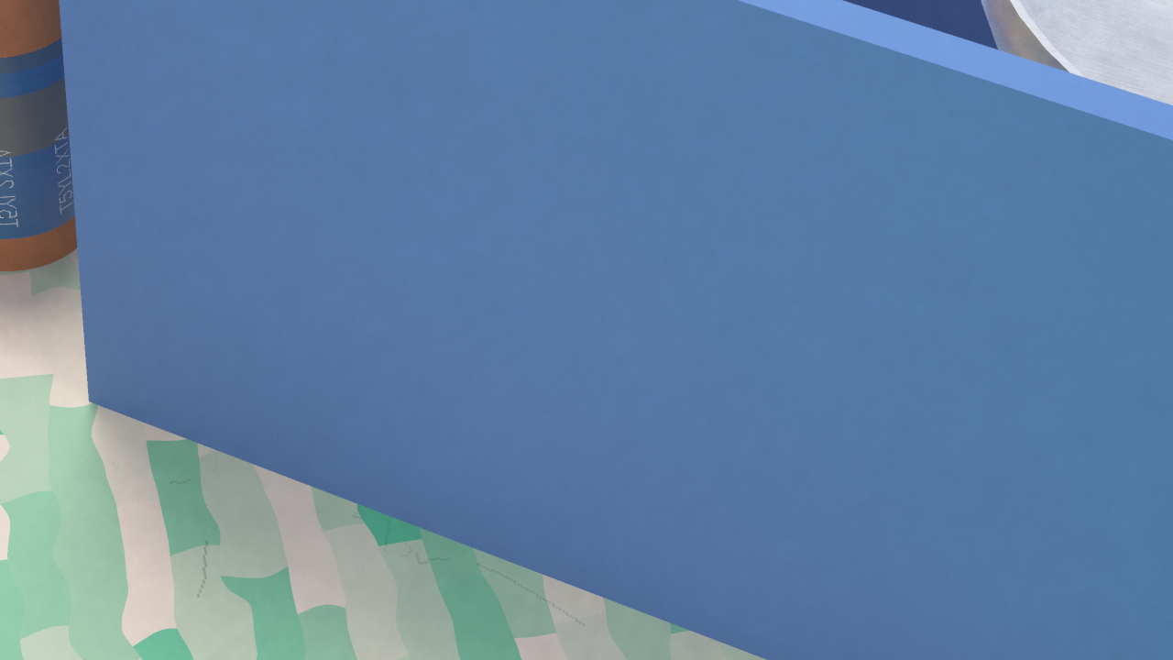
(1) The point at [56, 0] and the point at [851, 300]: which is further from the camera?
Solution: the point at [56, 0]
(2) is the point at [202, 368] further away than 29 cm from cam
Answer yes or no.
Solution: yes
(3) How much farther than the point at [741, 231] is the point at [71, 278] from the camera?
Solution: 17.6 cm
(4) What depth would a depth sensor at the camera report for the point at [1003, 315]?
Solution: 43.1 cm
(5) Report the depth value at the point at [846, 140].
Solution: 41.5 cm
